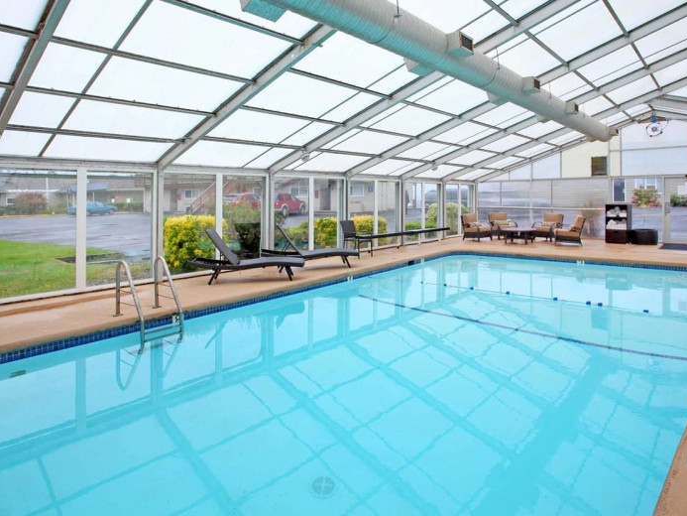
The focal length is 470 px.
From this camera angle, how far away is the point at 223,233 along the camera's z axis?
30.2 feet

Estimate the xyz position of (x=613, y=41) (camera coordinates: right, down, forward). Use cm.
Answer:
(460, -370, 802)

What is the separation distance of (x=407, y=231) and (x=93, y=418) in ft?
33.6

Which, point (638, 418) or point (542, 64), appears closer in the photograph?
point (638, 418)

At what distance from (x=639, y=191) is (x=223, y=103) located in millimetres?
13269

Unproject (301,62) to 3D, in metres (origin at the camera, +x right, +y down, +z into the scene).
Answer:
(-0.53, -2.49, 6.02)

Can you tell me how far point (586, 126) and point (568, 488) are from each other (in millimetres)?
9900

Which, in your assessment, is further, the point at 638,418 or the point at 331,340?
the point at 331,340

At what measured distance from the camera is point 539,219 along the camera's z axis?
1636cm

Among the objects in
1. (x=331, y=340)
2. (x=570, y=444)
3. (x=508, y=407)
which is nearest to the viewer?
(x=570, y=444)

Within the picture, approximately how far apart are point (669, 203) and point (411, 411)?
46.0ft

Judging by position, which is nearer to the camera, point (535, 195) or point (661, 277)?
point (661, 277)

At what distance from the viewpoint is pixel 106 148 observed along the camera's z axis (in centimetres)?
688

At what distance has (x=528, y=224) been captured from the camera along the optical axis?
16.5 meters

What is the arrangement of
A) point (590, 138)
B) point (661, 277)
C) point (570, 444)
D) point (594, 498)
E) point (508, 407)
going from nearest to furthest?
point (594, 498) → point (570, 444) → point (508, 407) → point (661, 277) → point (590, 138)

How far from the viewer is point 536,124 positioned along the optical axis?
1207 centimetres

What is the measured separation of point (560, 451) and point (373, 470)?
4.11ft

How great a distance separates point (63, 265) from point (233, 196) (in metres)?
3.17

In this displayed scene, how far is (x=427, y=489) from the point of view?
2.66 m

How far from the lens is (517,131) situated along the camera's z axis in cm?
1183

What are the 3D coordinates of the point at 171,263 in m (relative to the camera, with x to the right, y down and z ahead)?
(-3.12, 0.10, 8.64)

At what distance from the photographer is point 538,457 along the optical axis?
2984 millimetres

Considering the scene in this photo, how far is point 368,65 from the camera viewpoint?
6567mm
